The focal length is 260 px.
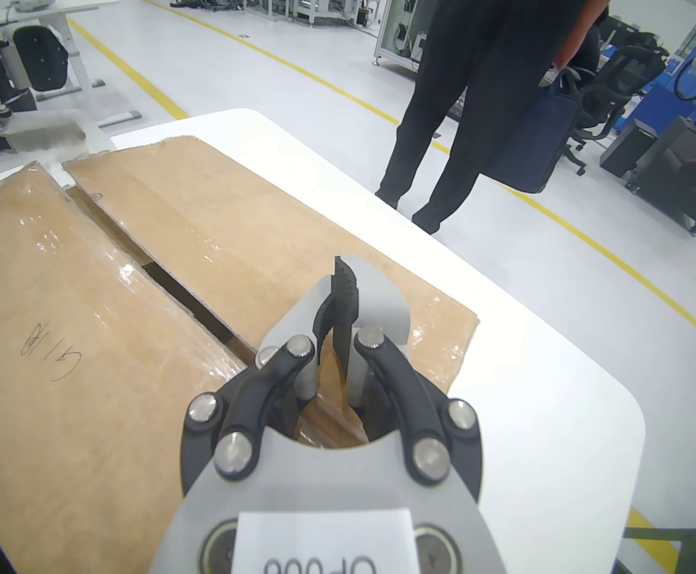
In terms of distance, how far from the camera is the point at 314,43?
9.472 ft

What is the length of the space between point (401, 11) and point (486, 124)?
2765 mm

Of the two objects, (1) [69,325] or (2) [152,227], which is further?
(2) [152,227]

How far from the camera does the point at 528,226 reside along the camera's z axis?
1.583 meters

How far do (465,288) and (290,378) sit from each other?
38.9 cm

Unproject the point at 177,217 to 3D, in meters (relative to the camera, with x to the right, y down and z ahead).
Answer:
(-0.121, -0.048, 0.175)

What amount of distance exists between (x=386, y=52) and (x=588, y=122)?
207.4cm

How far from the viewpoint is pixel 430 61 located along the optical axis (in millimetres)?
814

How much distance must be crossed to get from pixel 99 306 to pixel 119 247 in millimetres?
42

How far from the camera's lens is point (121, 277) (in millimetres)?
136

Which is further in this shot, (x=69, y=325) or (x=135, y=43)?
(x=135, y=43)

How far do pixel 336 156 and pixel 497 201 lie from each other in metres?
1.083

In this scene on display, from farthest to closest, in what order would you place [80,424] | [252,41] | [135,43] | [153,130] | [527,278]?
[252,41], [135,43], [527,278], [153,130], [80,424]

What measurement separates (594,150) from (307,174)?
12.437 ft

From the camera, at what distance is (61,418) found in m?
0.101

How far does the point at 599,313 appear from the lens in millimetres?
1296

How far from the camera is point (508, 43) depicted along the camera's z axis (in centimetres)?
65.6

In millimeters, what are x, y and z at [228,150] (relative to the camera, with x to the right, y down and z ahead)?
(-247, -280, 511)

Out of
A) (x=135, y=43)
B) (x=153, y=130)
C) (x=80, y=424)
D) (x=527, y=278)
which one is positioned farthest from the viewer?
(x=135, y=43)

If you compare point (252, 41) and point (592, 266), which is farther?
point (252, 41)

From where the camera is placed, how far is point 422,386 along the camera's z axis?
0.245 ft

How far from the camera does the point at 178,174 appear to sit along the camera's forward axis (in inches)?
8.00

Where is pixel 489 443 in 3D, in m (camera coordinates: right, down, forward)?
(0.156, 0.175, 0.292)
